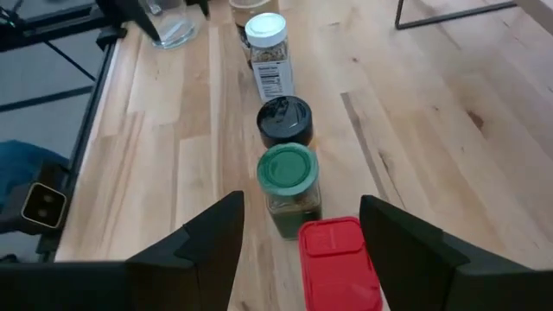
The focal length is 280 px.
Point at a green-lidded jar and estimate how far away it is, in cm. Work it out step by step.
Pixel: (289, 164)
Endpoints: (265, 192), (319, 188)
Span in pixels = sqrt((319 - 265)^2 + (192 - 188)^2) = 54 px
Real span: about 3.9 cm
Depth = focal length * real span / span in pixels = 280 * 3.9 / 54 = 20.2 cm
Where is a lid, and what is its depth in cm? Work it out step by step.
Pixel: (265, 26)
Endpoints: (245, 30), (286, 30)
Span in pixels = 286 - 245 = 41 px
Real span: about 4.4 cm
Depth = focal length * real span / span in pixels = 280 * 4.4 / 41 = 30.0 cm
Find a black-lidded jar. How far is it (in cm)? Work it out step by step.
Pixel: (285, 117)
Endpoints: (257, 123), (312, 119)
Span in pixels = sqrt((312 - 257)^2 + (123 - 119)^2) = 55 px
Real span: about 4.4 cm
Depth = focal length * real span / span in pixels = 280 * 4.4 / 55 = 22.4 cm
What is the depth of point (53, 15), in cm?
59.8
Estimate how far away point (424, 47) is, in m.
0.397
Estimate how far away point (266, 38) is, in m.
0.290
